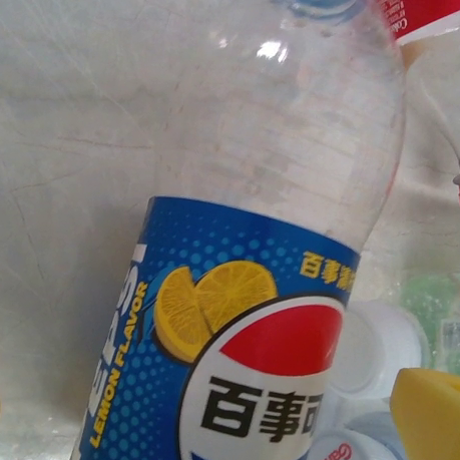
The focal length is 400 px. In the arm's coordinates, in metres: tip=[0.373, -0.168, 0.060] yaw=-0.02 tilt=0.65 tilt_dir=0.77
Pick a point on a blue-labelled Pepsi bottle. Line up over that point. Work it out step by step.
Blue-labelled Pepsi bottle: pixel (247, 330)
Going straight down, the gripper lands at: (194, 390)
Error right in the image: about 0.004 m
Error up in the image: about 0.017 m
Image right, in the arm's axes = (cos(yaw), sin(yaw)) = (cos(-0.02), sin(-0.02)) = (1.000, -0.020)
Image up, in the arm's axes = (-sin(yaw), cos(yaw)) = (0.020, 1.000)
Move = error right * image right + error up * image up = 0.004 * (1.000, -0.020) + 0.017 * (0.020, 1.000) = (0.004, 0.017) m
Goal = tip + move = (0.373, -0.168) + (0.004, 0.017) = (0.377, -0.151) m
Length of the move = sqrt(0.004^2 + 0.017^2) = 0.017 m
Already lined up (within 0.02 m)? 0.017 < 0.02, so yes
